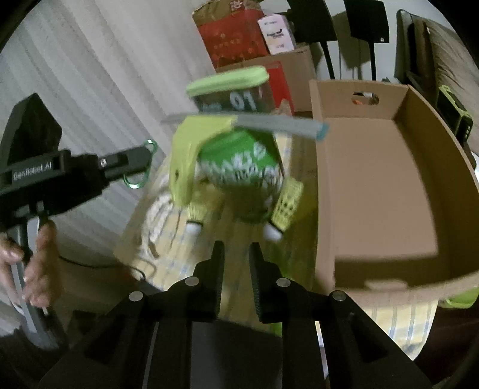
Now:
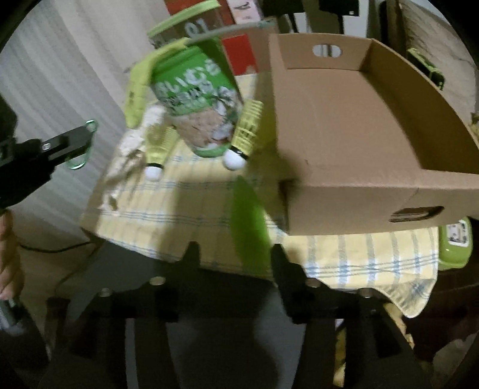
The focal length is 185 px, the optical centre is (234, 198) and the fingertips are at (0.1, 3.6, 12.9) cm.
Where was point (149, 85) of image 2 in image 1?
[195, 162]
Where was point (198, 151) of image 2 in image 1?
[238, 215]
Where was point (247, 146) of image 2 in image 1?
[285, 223]
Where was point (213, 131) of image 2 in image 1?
[254, 204]
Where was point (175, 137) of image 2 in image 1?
[216, 198]
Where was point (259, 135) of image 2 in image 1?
[296, 214]
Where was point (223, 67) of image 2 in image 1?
[268, 147]
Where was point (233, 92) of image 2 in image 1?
[276, 169]
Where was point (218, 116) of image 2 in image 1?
[260, 193]
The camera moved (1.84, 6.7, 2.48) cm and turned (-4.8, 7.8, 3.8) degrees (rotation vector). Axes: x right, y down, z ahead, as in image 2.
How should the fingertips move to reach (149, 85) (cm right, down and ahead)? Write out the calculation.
Same point in image 1: (195, 162)
Lens distortion: too large to triangulate
Estimated depth ≈ 15.7 cm
Right of the camera ≈ -9.2 cm
Down from the camera ≈ -12.3 cm
Offset = (right, down, depth) - fingertips = (-9.2, -12.3, 15.7) - (0.1, 3.6, 12.9) = (-9.3, -15.9, 2.8) cm
Would closing now pinch that exact spot? no
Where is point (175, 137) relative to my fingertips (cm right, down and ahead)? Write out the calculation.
Same point in image 1: (216, 198)
Lens distortion: too large to triangulate
Estimated depth ≈ 26.7 cm
Right of the camera ≈ -9.2 cm
Down from the camera ≈ -9.5 cm
Offset = (right, down, depth) - fingertips = (-9.2, -9.5, 26.7) - (0.1, 3.6, 12.9) = (-9.3, -13.1, 13.8) cm
Would closing now pinch that exact spot? no
